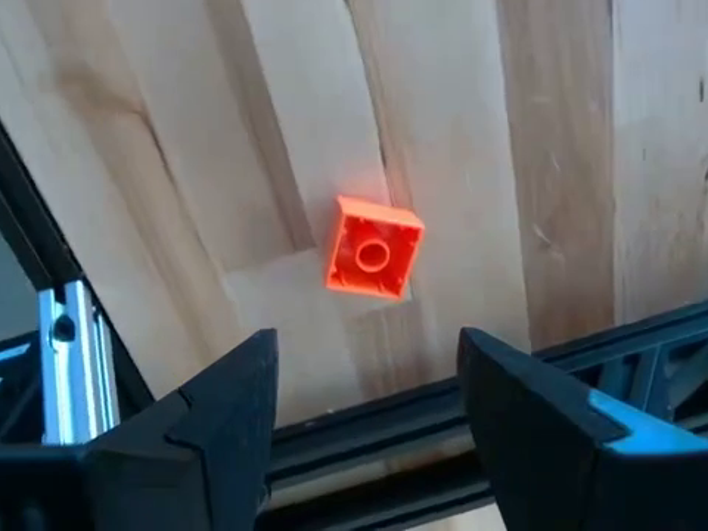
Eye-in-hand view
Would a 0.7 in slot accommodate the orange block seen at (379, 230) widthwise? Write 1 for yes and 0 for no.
0

